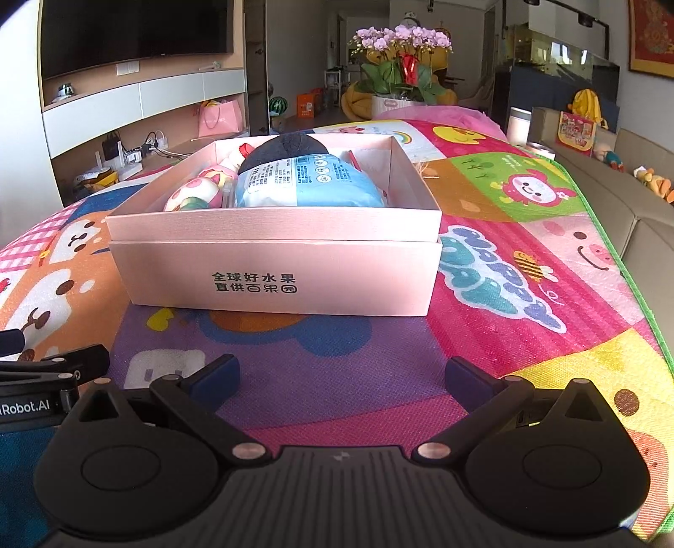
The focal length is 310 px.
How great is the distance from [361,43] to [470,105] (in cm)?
270.4

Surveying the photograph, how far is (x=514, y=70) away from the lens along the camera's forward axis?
5.013 ft

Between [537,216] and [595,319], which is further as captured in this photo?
[537,216]

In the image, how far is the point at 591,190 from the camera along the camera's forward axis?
1.030 metres

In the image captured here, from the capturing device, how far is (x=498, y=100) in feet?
6.152

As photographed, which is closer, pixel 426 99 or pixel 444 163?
pixel 444 163

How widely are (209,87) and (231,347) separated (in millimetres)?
2091

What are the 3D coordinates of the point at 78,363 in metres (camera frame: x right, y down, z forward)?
(-0.140, 0.042, 0.120)

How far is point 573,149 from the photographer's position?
1333 millimetres

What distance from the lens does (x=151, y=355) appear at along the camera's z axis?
0.155m

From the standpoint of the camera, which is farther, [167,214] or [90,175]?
[90,175]

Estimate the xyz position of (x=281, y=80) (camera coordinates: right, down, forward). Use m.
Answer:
(-0.762, -2.565, 3.317)

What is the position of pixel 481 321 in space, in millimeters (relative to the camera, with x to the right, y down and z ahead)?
(87, 23, 181)

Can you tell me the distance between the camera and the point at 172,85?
1270 millimetres

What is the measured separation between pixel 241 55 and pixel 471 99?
8.767 ft

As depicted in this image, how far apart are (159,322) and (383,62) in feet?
4.179

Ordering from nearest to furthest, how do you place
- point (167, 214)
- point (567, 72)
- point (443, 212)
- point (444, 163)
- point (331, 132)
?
point (167, 214) < point (443, 212) < point (444, 163) < point (331, 132) < point (567, 72)

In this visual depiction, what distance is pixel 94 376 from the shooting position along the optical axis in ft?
0.425

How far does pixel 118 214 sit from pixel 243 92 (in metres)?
2.389

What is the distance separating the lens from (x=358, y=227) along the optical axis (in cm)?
15.0

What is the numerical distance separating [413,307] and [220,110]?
2.290 meters

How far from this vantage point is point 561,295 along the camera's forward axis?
0.732 feet

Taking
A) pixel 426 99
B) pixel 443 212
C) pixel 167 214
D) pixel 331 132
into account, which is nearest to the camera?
pixel 167 214
